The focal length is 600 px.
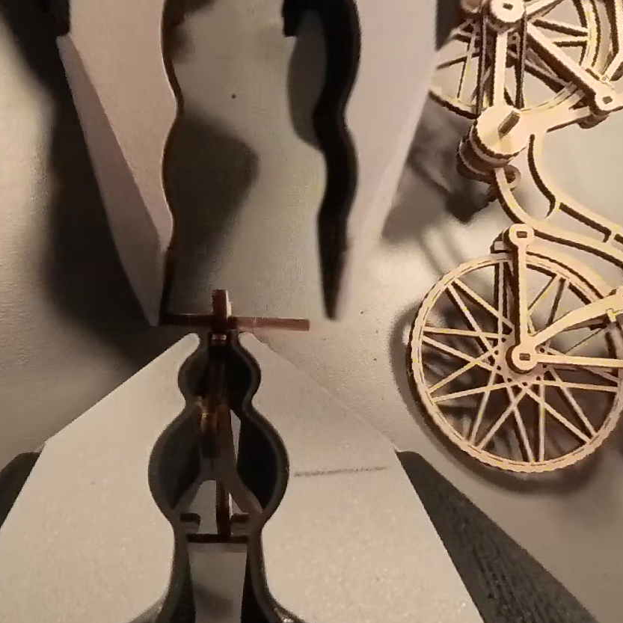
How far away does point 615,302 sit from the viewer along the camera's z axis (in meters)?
0.20

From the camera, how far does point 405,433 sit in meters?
0.17

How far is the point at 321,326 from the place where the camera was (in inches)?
7.07

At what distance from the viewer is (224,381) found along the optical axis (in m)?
0.13

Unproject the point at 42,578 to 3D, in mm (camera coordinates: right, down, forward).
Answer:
(-34, 34, 67)

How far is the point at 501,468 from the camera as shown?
17.8cm

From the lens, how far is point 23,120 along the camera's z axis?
0.553 feet

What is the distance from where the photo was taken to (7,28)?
180 millimetres

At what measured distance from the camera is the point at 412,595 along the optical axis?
0.07 metres

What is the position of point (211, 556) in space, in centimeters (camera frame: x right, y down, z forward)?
(-2.4, 6.0, 13.7)

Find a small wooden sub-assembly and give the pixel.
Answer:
[215, 422]

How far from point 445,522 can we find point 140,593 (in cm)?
4.2
